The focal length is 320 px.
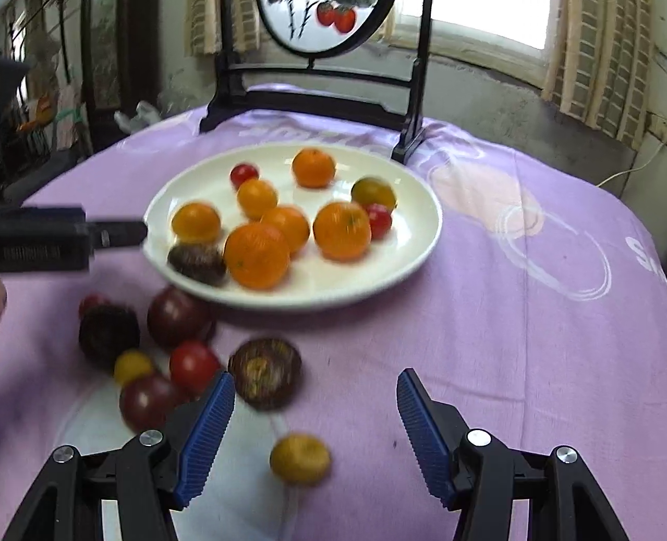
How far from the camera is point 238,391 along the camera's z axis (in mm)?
158

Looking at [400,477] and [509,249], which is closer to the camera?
[400,477]

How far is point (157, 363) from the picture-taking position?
0.581ft

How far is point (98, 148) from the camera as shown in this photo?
4.718 ft

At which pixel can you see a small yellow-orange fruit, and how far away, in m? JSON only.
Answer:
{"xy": [300, 458], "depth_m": 0.126}

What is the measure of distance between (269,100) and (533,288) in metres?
0.492

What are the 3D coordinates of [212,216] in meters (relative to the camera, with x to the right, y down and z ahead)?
(-0.095, -0.044, 0.241)

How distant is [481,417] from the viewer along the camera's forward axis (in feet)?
0.539

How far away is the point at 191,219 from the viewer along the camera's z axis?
0.234m

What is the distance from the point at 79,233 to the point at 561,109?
932 millimetres

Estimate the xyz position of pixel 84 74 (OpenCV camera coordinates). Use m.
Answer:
(-1.366, -1.152, 1.137)

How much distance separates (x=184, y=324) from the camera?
0.170 m

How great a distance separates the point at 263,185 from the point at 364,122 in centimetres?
25.9

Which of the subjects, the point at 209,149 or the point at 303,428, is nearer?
the point at 303,428

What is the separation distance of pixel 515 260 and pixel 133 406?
31.4cm

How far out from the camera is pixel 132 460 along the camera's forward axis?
0.186 ft

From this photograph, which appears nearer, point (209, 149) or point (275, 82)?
point (209, 149)

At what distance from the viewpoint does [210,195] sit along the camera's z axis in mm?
313
